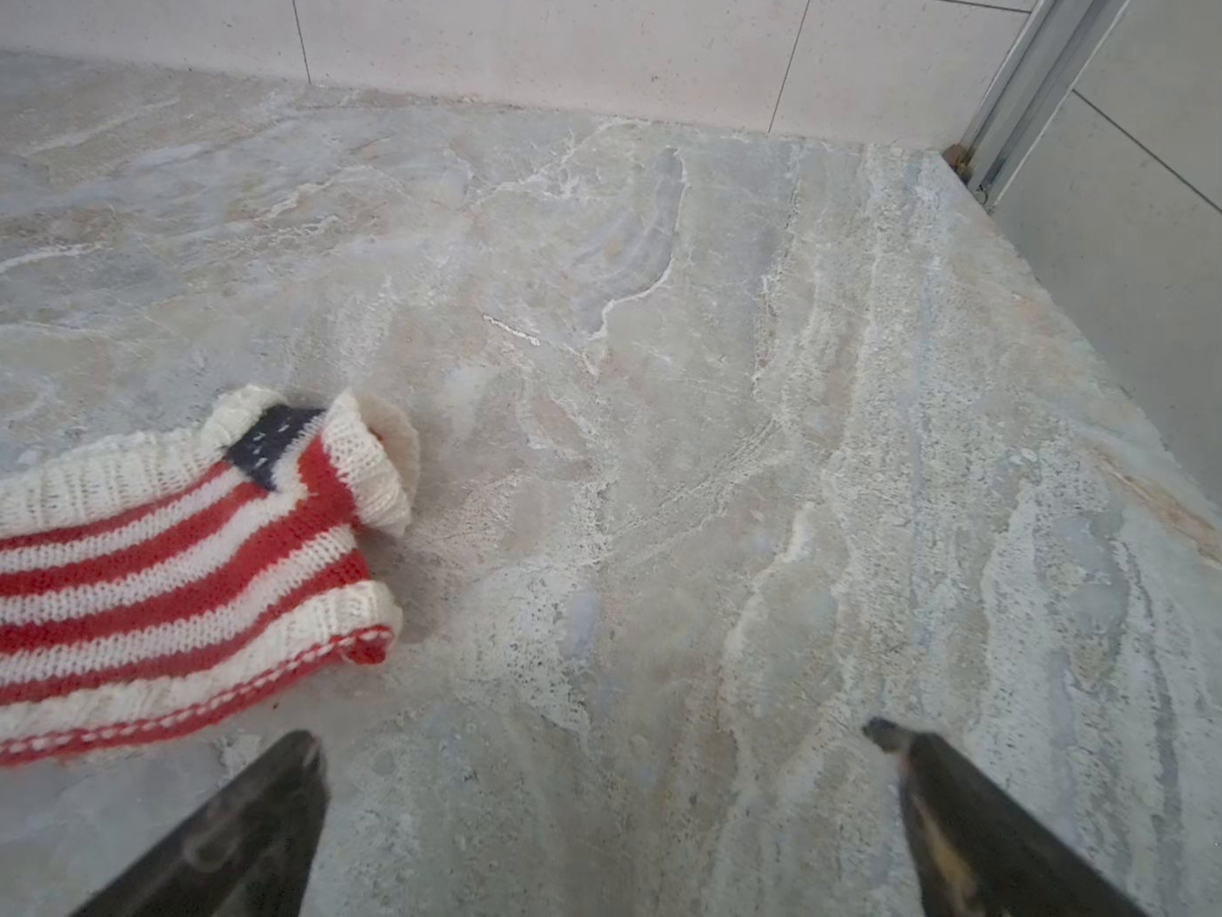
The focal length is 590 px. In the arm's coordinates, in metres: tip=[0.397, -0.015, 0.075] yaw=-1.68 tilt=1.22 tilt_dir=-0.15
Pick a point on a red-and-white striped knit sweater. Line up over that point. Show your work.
Red-and-white striped knit sweater: at (69, 606)
Going straight down, the gripper lands at: (564, 850)
Gap right in the picture: about -0.134 m
Gap up in the picture: about 0.050 m
Picture right, in the arm's axes = (cos(yaw), sin(yaw)) = (cos(-1.68), sin(-1.68)) = (-0.109, -0.994)
Picture up, in the arm's axes = (-sin(yaw), cos(yaw)) = (0.994, -0.109)
Move = gap right * picture right + gap up * picture up = -0.134 * (-0.109, -0.994) + 0.050 * (0.994, -0.109) = (0.064, 0.128) m
Goal = tip + move = (0.397, -0.015) + (0.064, 0.128) = (0.461, 0.113) m
Length of the move = sqrt(0.064^2 + 0.128^2) = 0.143 m
Lined up to begin with (within 0.02 m)? 0.143 >= 0.02, so no
